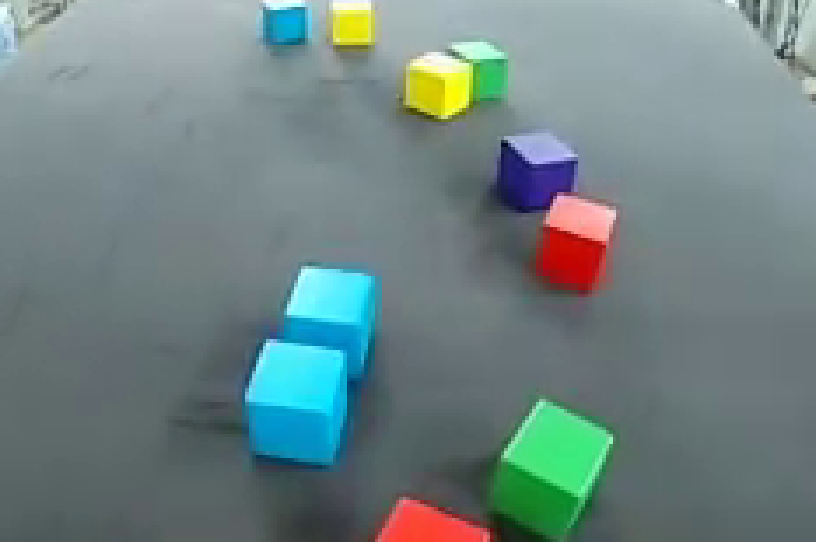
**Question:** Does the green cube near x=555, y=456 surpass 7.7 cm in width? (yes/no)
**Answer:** no

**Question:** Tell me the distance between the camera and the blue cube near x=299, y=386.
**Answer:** about 25.3 cm

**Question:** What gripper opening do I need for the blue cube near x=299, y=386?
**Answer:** about 3.5 cm

